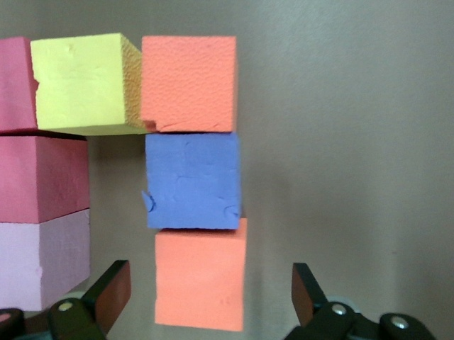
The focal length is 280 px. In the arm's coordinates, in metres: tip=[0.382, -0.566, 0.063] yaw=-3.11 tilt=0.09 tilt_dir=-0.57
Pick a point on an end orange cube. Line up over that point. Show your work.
End orange cube: pixel (201, 283)
Where the gripper would land: (214, 269)
Gap right in the image ≈ -0.008 m
Gap up in the image ≈ -0.010 m
Image right, in the arm's axes = (cos(yaw), sin(yaw)) = (cos(-3.11), sin(-3.11)) = (-1.000, -0.032)
Image up, in the arm's axes = (-sin(yaw), cos(yaw)) = (0.032, -1.000)
Move = gap right × image right + gap up × image up = -0.008 × (-1.000, -0.032) + (-0.010) × (0.032, -1.000) = (0.008, 0.010) m
Goal = tip + move = (0.382, -0.566) + (0.008, 0.010) = (0.390, -0.556) m
Length of the move = √(0.008² + 0.010²) = 0.013 m
Lined up before the move (within 0.02 m)? 0.013 < 0.02, so yes
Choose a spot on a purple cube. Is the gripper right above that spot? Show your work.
Purple cube: pixel (191, 180)
Where the gripper would land: (214, 269)
Gap right in the image ≈ -0.012 m
Gap up in the image ≈ 0.057 m
Image right, in the arm's axes = (cos(yaw), sin(yaw)) = (cos(-3.11), sin(-3.11)) = (-1.000, -0.032)
Image up, in the arm's axes = (-sin(yaw), cos(yaw)) = (0.032, -1.000)
Move = gap right × image right + gap up × image up = -0.012 × (-1.000, -0.032) + 0.057 × (0.032, -1.000) = (0.014, -0.057) m
Goal = tip + move = (0.382, -0.566) + (0.014, -0.057) = (0.396, -0.623) m
Length of the move = √(0.014² + (-0.057)²) = 0.059 m
Lined up (within 0.02 m)? 0.059 ≥ 0.02, so no
